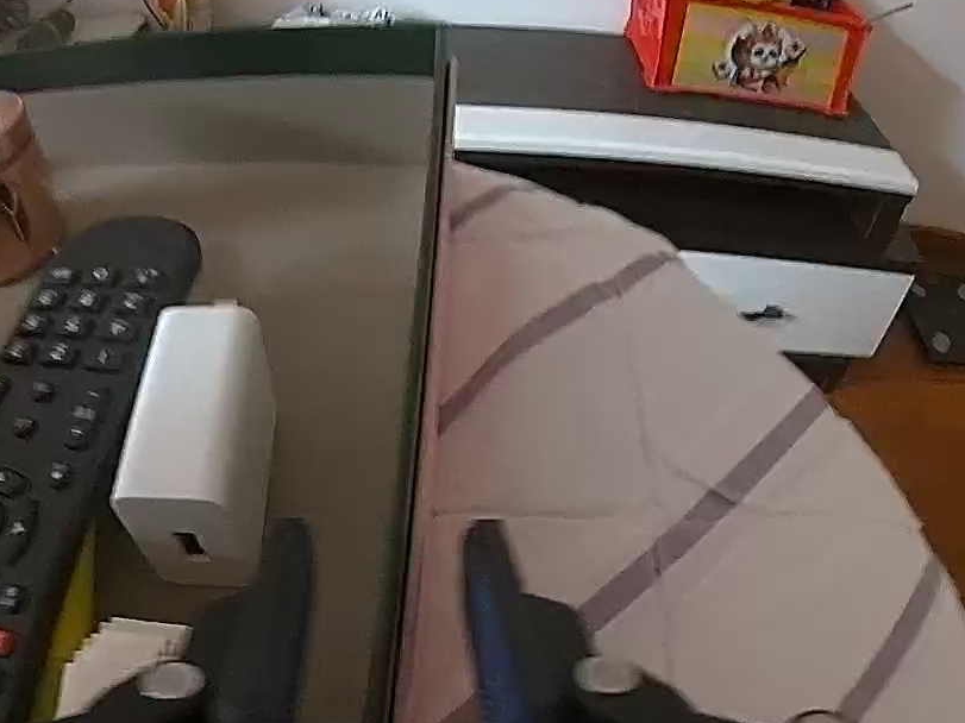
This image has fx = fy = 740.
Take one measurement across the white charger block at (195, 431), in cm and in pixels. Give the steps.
Actual size ≈ 5.9 cm
Opposite edges: (179, 581), (210, 306)
Apparent size = √((210 - 179)² + (581 - 306)²) = 277 px
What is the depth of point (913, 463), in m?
0.943
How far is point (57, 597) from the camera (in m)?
0.126
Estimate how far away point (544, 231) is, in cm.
22.9
